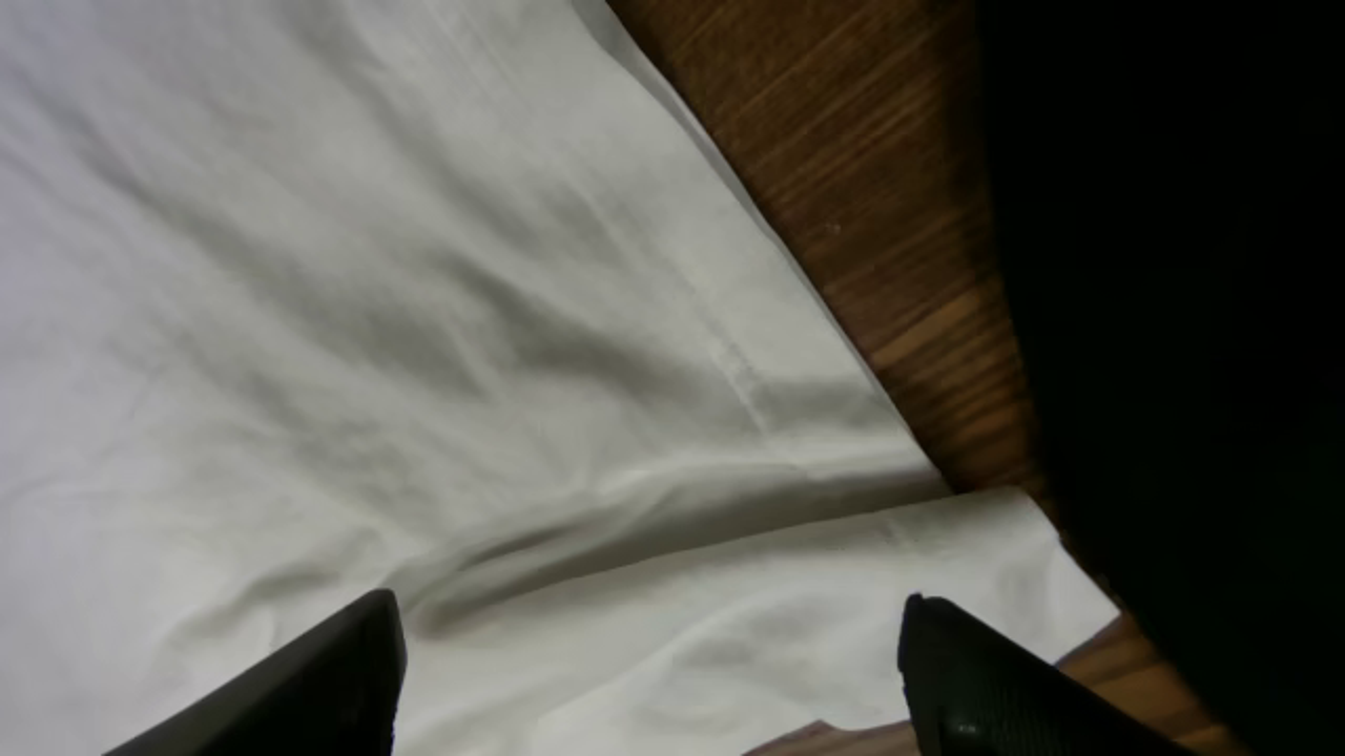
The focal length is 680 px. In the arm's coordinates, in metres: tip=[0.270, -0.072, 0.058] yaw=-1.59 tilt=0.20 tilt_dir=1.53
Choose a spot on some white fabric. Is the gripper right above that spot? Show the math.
White fabric: at (427, 355)
Spot straight below the gripper: (727, 404)
Offset right in the picture ≈ -0.075 m
Offset up in the picture ≈ 0.006 m
Picture right, in the arm's axes = (cos(yaw), sin(yaw)) = (cos(-1.59), sin(-1.59)) = (-0.019, -1.000)
Picture up, in the arm's axes = (-sin(yaw), cos(yaw)) = (1.000, -0.019)
Move = offset right × picture right + offset up × picture up = -0.075 × (-0.019, -1.000) + 0.006 × (1.000, -0.019) = (0.007, 0.075) m
Goal = tip + move = (0.270, -0.072) + (0.007, 0.075) = (0.277, 0.003) m
Distance to move = √(0.007² + 0.075²) = 0.075 m
Lined up (within 0.02 m)? 0.075 ≥ 0.02, so no
